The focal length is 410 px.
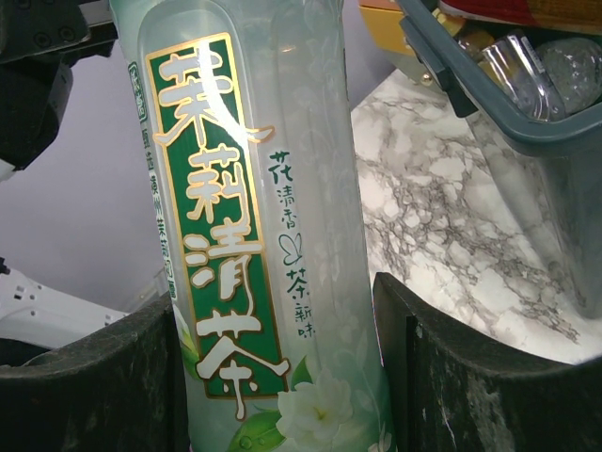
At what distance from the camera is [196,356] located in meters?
0.09

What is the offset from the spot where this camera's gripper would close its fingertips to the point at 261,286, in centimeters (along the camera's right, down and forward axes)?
(-0.6, -0.6, -5.8)

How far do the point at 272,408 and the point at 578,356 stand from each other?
43.7 cm

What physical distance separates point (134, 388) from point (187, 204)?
0.04 meters

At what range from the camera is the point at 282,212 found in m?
0.09

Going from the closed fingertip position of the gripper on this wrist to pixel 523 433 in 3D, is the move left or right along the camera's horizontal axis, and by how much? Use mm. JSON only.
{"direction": "right", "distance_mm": 31}

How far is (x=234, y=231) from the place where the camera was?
0.297 ft

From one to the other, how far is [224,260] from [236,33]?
49 mm

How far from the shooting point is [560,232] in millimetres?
271

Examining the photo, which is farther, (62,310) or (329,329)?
(62,310)

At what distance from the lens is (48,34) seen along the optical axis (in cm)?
17.3

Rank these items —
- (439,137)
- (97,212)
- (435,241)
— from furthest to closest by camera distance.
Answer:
(97,212)
(439,137)
(435,241)

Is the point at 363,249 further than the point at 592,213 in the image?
No

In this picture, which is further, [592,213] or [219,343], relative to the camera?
[592,213]

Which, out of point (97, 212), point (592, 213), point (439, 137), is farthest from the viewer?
point (97, 212)

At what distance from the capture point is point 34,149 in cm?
29.2

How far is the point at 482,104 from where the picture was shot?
0.20 m

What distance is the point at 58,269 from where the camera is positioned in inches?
30.27

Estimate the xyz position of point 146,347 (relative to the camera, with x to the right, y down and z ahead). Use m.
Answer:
(-0.033, 0.025, 0.086)

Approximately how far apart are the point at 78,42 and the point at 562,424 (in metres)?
0.21

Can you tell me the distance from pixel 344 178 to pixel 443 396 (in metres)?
0.05

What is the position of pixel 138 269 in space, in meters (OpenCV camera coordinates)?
(-0.335, 0.090, 0.848)

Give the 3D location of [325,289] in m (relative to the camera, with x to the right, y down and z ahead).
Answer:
(0.006, 0.015, 0.095)

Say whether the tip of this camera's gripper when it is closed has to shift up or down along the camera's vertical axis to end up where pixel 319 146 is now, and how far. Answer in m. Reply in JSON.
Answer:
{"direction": "up", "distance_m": 0.037}

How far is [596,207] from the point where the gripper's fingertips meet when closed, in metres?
0.19

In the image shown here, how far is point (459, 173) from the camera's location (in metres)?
0.59

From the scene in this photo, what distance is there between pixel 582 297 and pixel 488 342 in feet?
1.16
